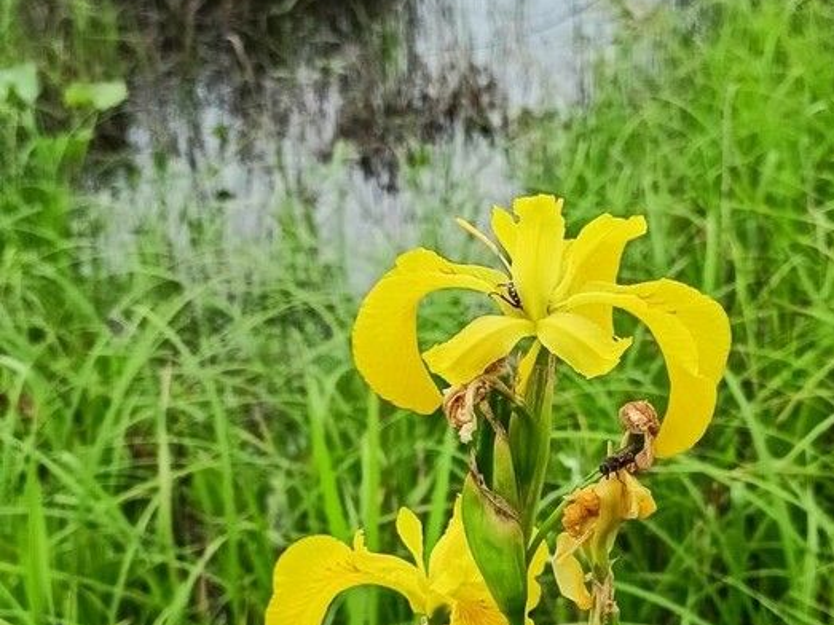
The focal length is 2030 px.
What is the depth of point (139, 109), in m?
2.355
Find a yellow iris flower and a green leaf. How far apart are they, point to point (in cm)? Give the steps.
Yellow iris flower: at (544, 313), depth ≈ 49.5 cm
Green leaf: at (94, 94), depth ≈ 196.0 cm
Difference in the image plane ≈ 48.0 cm
Depth difference = 196.0 − 49.5 = 146.5 cm
Total distance = √(difference in the image plane² + depth difference²) = √(48.0² + 146.5²) = 154.2 cm
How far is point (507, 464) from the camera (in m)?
0.484
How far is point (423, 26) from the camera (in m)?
2.621
